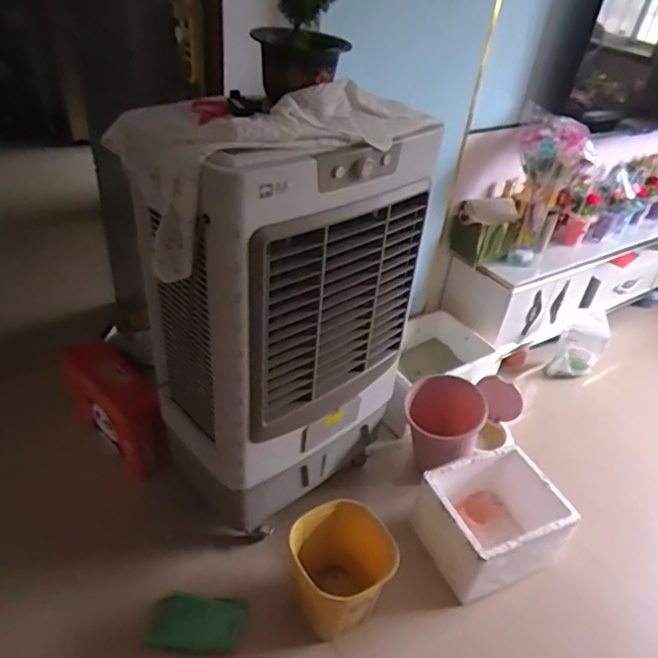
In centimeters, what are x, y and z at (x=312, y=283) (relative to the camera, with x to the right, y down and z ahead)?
(-3.2, -9.0, 107.3)

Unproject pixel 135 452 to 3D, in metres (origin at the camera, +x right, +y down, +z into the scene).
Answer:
(-0.558, 0.359, 1.589)

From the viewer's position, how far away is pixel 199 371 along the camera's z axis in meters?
1.211

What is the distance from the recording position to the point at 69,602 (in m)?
1.437

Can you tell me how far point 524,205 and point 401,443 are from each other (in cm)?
100.5

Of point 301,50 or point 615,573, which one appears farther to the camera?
point 615,573

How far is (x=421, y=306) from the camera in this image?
2.139 m

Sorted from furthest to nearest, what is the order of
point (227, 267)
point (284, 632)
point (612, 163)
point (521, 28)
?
point (612, 163) → point (521, 28) → point (284, 632) → point (227, 267)

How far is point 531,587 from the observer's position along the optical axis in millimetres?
1510

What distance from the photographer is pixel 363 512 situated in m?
1.421

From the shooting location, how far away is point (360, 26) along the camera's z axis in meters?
1.395

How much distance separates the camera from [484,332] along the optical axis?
2.213 m

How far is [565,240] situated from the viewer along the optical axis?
87.72 inches

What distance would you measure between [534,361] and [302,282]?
5.370 ft

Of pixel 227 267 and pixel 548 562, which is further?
pixel 548 562

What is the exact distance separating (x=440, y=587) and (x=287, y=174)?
1230 mm

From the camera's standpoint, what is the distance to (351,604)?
4.144ft

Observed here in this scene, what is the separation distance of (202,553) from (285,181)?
3.491 ft

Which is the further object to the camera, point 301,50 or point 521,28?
point 521,28

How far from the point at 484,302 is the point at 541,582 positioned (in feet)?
3.415

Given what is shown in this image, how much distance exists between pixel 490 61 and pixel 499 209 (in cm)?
51.3

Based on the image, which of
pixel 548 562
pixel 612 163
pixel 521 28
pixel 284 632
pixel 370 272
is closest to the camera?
pixel 370 272

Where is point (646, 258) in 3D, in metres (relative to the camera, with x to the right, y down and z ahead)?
(1.465, -0.326, 2.535)
